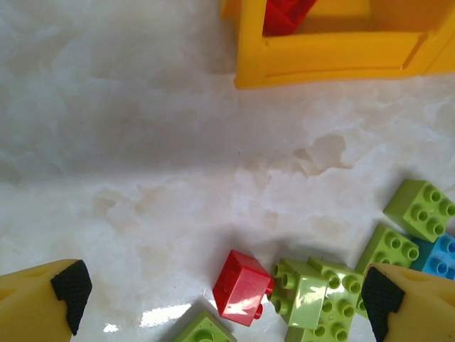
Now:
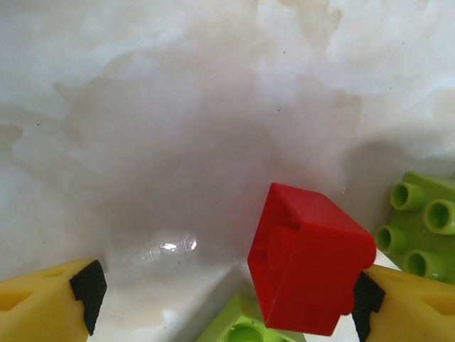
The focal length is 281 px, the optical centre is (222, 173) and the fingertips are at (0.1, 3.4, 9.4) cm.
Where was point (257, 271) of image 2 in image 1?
[217, 294]
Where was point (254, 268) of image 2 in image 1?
[216, 293]
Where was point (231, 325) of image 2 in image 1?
[198, 326]
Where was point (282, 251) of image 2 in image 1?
[231, 280]
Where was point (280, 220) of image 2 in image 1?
[232, 268]
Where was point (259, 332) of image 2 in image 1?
[211, 335]
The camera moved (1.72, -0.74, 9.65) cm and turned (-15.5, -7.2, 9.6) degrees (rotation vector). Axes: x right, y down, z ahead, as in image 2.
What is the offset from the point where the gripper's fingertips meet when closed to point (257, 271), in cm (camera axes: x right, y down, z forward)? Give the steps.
Match in image 1: (217, 294)
Lens distortion: small
Without the rotation = (217, 294) rotated by (15.5, 7.2, -9.6) degrees = (264, 209)
Shift in y = 209 - 271 = -62 px
Pixels from centre = 209 - 173 = 36 px
Depth = (focal length · move down - pixels from centre · move ahead) / shift = (281 · (-0.74) - 36 · 9.65) / (-62) = (-207.94 - 347.4) / (-62) = -555.34 / (-62) = 9.0 cm
Right of the camera = (x - centre x) · depth / focal length = (257 - 222) · 9.0 / 281 = 1.1 cm
Down from the camera = (y - centre y) · depth / focal length = (271 - 173) · 9.0 / 281 = 3.1 cm
Offset = (right, down, depth) - fingertips = (1.1, 3.1, 9.0) - (0.1, 3.4, 9.4) = (1.0, -0.3, -0.4) cm
Between the fingers? yes
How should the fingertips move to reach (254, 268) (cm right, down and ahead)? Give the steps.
Match in image 1: (216, 293)
Lens distortion: small
Without the rotation = (216, 293) rotated by (15.5, 7.2, -9.6) degrees = (263, 208)
Shift in y = 208 - 268 = -60 px
Pixels from centre = 208 - 173 = 35 px
Depth = (focal length · move down - pixels from centre · move ahead) / shift = (281 · (-0.74) - 35 · 9.65) / (-60) = (-207.94 - 337.75) / (-60) = -545.69 / (-60) = 9.1 cm
Right of the camera = (x - centre x) · depth / focal length = (254 - 222) · 9.1 / 281 = 1.0 cm
Down from the camera = (y - centre y) · depth / focal length = (268 - 173) · 9.1 / 281 = 3.1 cm
Offset = (right, down, depth) - fingertips = (1.0, 3.1, 9.1) - (0.1, 3.4, 9.4) = (0.9, -0.3, -0.3) cm
Between the fingers? yes
